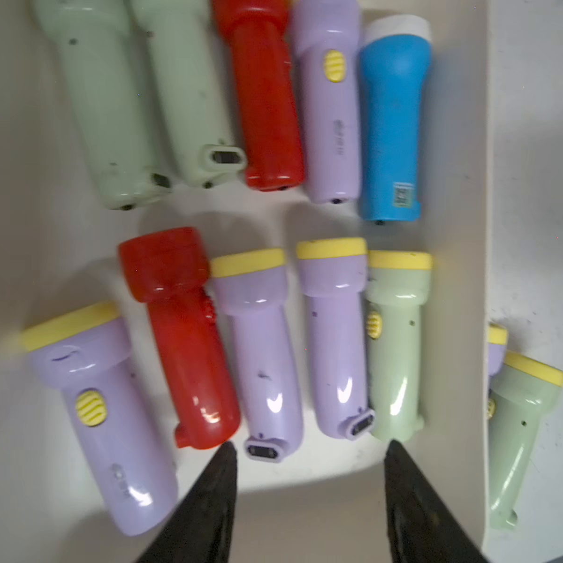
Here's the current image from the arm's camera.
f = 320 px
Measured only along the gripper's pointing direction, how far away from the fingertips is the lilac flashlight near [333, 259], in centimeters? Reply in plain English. In the gripper's forward direction, the gap from the tips to the lilac flashlight near [333, 259] measures 10.8 centimeters.
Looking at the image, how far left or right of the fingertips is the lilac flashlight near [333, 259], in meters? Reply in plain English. I need to move sideways to line up with the lilac flashlight near [333, 259], and the move is 0.015 meters right.
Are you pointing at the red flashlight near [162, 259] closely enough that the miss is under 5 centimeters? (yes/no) no
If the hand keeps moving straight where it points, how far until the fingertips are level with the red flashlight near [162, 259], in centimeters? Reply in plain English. The along-axis distance from the fingertips to the red flashlight near [162, 259] works out to 9.2 centimeters.
